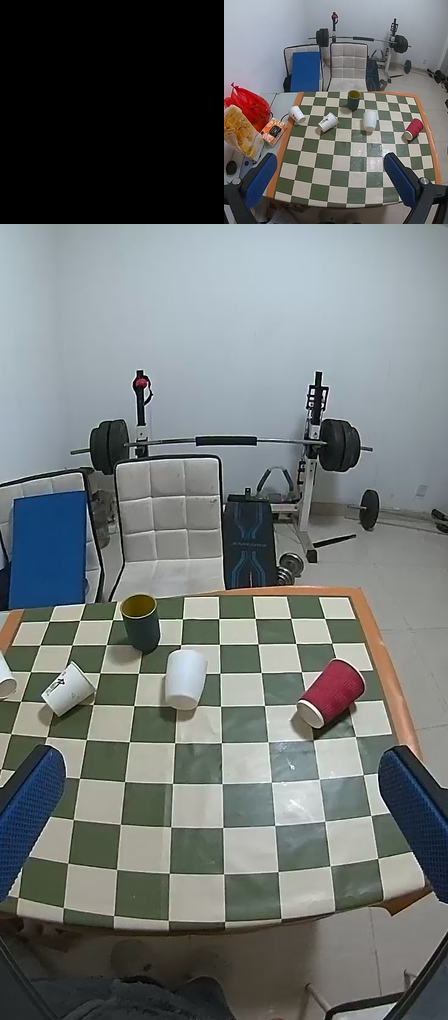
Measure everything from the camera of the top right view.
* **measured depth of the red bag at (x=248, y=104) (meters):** 0.58
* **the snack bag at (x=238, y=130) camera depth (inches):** 17
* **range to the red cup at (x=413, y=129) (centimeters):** 57
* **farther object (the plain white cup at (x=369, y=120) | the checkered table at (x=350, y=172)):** plain white cup
